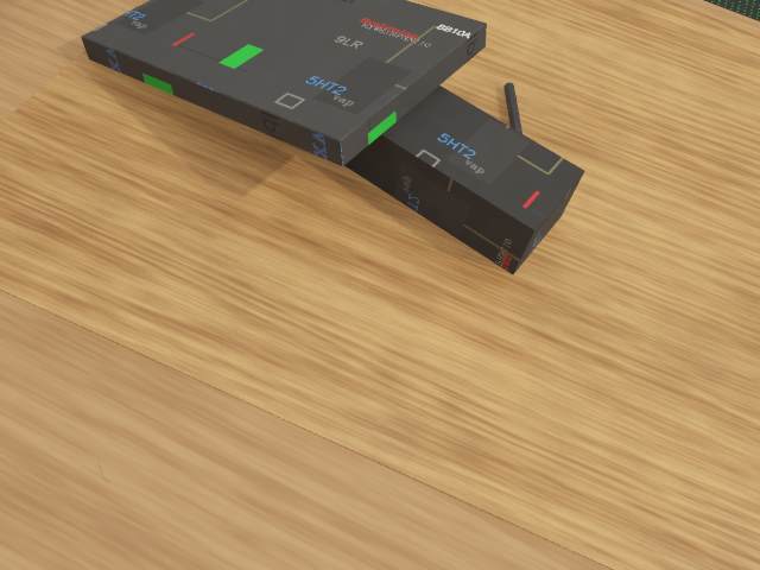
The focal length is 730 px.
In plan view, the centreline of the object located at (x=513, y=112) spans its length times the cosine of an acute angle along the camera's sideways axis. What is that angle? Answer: Around 89 degrees.
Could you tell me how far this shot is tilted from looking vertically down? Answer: Around 36 degrees.
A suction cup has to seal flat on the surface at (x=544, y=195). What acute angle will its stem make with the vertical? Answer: Around 0 degrees.
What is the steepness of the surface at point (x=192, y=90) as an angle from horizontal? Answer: Around 90 degrees.
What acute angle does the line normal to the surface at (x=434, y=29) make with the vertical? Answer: Around 13 degrees.
